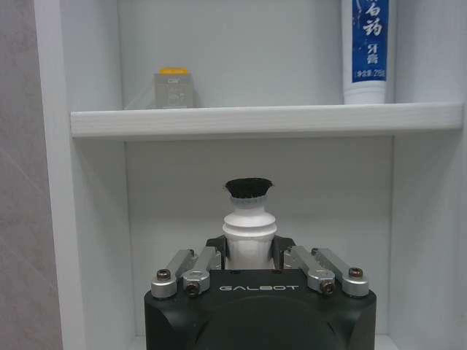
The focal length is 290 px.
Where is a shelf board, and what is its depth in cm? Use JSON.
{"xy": [262, 121], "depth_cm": 19.2}
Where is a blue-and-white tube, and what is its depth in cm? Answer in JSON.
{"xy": [365, 51], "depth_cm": 23.1}
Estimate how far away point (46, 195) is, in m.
0.303
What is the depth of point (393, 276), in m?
0.288
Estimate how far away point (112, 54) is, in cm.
25.8
